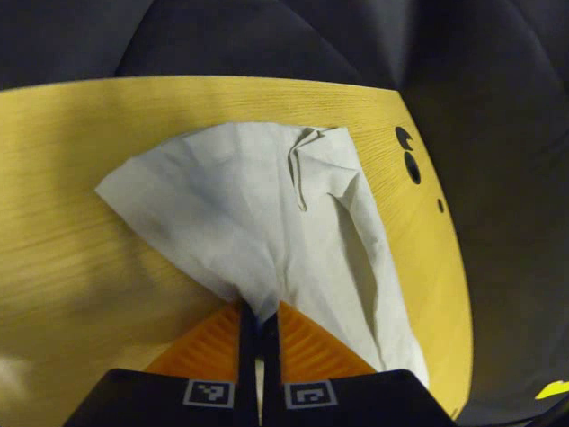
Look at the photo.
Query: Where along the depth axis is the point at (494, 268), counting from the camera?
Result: Approx. 45.7 cm.
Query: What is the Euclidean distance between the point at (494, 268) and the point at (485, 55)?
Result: Approx. 44.0 cm.
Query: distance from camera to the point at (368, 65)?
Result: Approx. 44.6 cm.
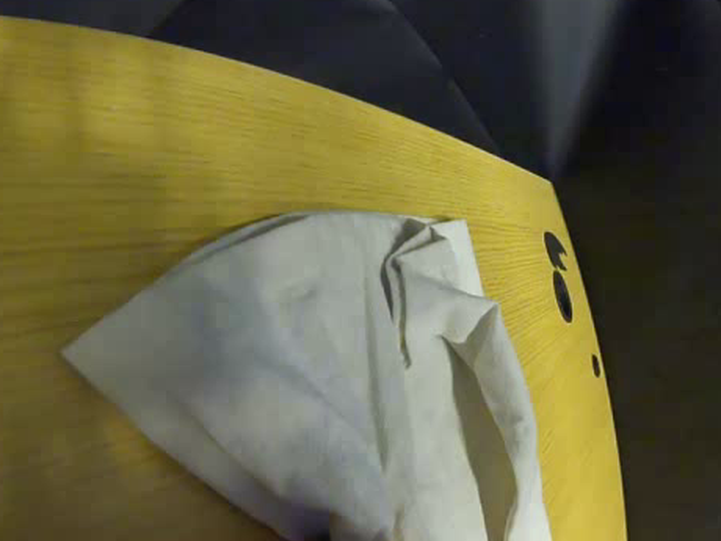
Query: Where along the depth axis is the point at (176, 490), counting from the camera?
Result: Approx. 9.4 cm.
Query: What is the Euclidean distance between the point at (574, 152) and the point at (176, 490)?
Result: Approx. 59.4 cm.
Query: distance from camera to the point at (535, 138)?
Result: Approx. 56.1 cm.
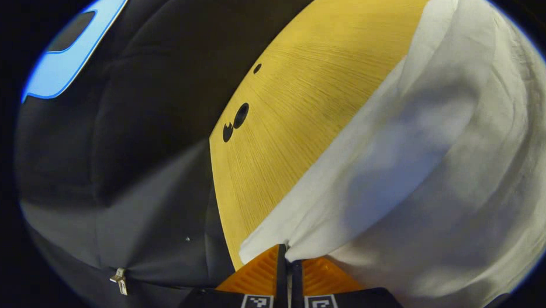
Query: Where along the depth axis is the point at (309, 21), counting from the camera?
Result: Approx. 28.7 cm.
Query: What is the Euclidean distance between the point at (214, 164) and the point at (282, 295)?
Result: Approx. 34.5 cm.
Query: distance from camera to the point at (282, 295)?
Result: Approx. 6.9 cm.
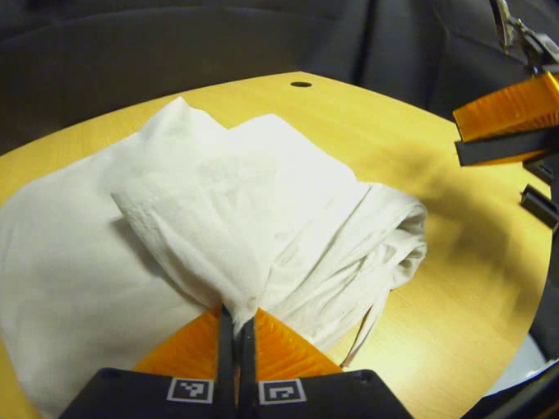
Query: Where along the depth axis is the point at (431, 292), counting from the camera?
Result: Approx. 19.4 cm.
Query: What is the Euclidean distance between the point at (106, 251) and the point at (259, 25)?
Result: Approx. 61.3 cm.
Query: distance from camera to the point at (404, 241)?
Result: Approx. 19.5 cm.
